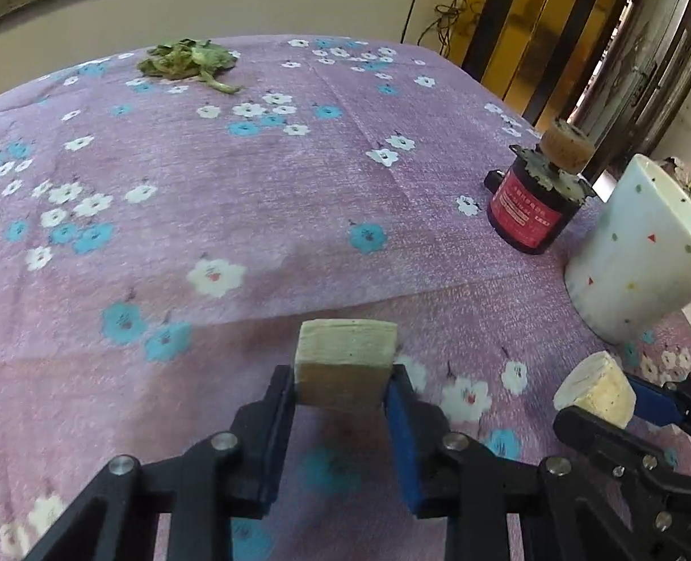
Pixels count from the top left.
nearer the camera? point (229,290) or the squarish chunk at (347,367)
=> In the comparison between point (229,290) and the squarish chunk at (347,367), the closer to the camera is the squarish chunk at (347,367).
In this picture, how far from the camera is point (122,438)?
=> The depth at point (122,438) is 109 millimetres.
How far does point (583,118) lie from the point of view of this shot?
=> Relative to the camera, point (583,118) sits at a depth of 1655 millimetres.
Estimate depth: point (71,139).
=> Relative to the camera, point (71,139) sits at a depth of 212 millimetres.
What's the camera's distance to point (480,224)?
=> From the lens, point (480,224) is about 232 millimetres away.
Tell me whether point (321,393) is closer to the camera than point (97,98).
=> Yep
